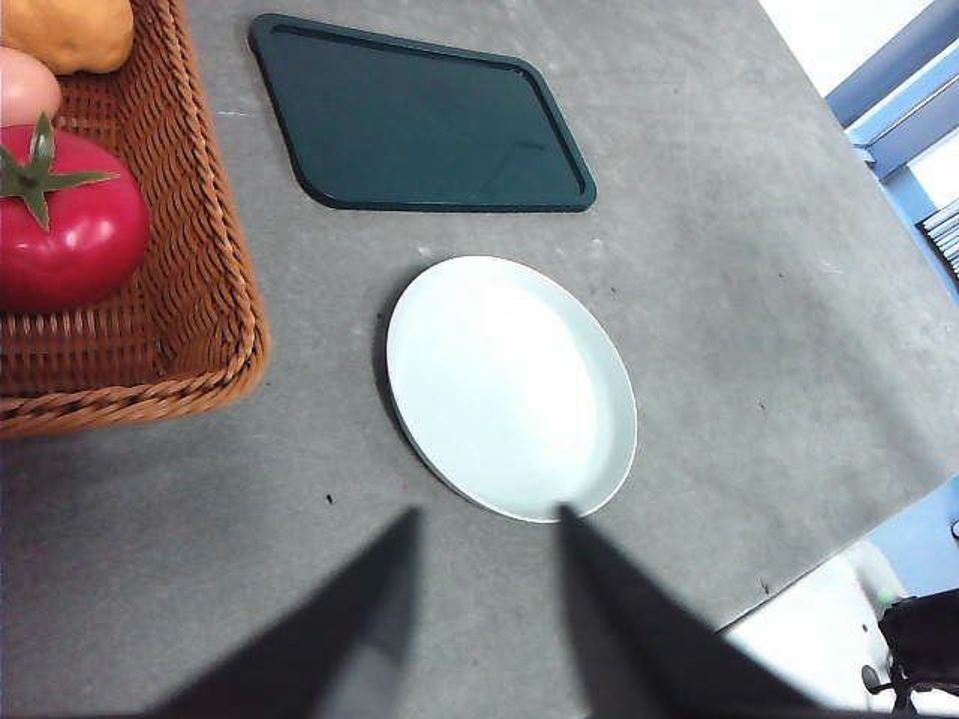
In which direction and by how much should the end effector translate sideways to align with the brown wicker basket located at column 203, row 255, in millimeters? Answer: 137 millimeters to the left
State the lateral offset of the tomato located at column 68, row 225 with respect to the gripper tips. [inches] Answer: 6.7 inches to the left
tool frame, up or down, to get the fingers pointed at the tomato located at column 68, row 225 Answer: up
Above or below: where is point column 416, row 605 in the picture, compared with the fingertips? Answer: below
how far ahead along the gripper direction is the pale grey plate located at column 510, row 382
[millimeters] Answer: 309 millimeters
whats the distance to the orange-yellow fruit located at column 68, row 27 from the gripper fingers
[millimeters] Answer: 363 millimeters
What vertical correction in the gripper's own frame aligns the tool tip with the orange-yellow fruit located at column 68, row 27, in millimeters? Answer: 108 millimeters up
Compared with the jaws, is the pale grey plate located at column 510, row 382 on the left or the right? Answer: right
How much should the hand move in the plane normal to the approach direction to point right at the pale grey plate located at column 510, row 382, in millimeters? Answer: 12 millimeters to the right / 99 millimeters down
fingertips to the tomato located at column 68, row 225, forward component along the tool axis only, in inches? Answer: 6.8 inches
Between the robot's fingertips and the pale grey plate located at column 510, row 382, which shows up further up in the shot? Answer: the pale grey plate located at column 510, row 382
